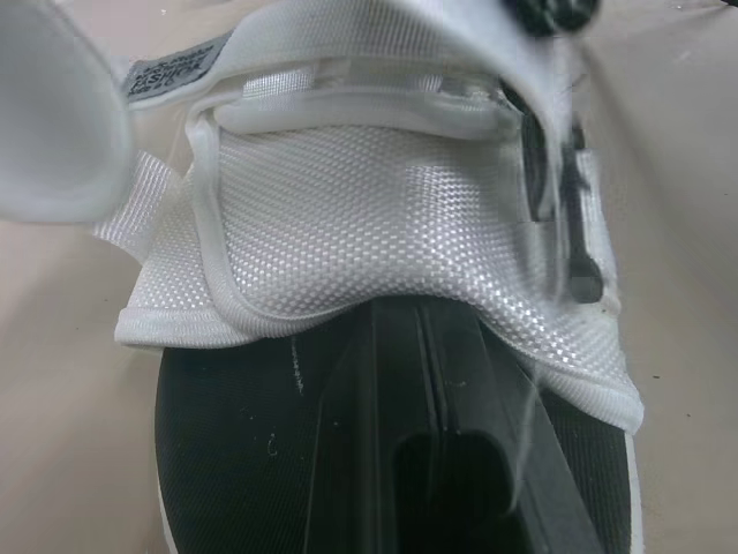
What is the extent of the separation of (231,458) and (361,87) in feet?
0.243

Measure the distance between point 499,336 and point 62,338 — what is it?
124mm

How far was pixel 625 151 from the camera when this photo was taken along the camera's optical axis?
143 millimetres

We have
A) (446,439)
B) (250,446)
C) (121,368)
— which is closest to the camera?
(446,439)

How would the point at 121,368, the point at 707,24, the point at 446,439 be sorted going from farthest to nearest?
1. the point at 707,24
2. the point at 121,368
3. the point at 446,439

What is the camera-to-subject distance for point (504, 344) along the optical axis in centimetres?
7.1

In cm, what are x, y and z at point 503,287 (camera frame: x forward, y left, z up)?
(7.2, -2.1, -0.2)

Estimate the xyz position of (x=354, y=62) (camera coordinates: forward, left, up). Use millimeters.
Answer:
(87, 3, 41)

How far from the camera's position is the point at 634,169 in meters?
0.137

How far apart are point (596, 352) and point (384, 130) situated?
0.181 feet

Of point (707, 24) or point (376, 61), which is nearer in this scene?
point (376, 61)

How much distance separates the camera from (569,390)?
0.075m

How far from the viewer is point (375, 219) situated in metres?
0.074

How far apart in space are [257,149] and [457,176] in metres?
0.043

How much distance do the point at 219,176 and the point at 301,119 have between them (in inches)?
0.84

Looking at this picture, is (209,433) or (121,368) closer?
(209,433)

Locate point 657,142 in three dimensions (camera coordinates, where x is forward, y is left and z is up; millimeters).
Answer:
(144, -92, 44)

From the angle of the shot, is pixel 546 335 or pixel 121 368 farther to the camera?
pixel 121 368

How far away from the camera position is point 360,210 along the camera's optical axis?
0.250ft

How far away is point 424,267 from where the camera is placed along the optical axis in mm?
68

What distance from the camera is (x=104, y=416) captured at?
0.110 metres

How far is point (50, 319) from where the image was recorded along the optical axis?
0.135m

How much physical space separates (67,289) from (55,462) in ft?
0.198
